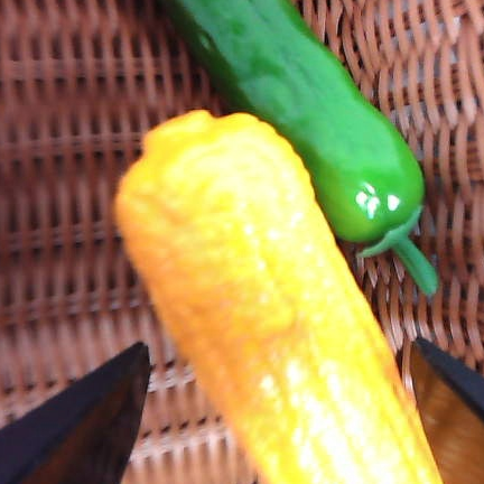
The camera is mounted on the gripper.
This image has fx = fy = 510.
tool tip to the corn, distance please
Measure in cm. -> 1.4cm.
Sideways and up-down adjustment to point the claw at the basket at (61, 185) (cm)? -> Left by 6.5cm; up by 3.1cm.
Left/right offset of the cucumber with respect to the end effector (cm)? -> Right by 0.3cm.
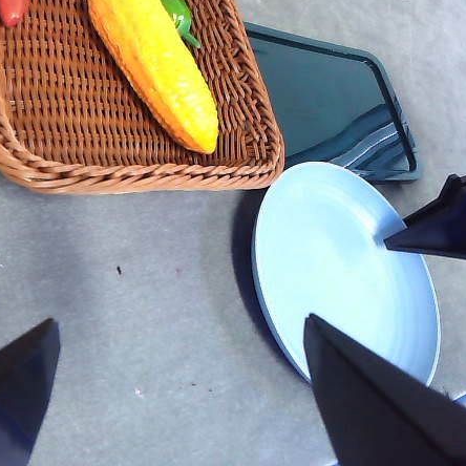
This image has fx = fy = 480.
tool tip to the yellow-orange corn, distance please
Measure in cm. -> 23.2cm.
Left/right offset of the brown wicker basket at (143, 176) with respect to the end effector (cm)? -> Left by 2.3cm.
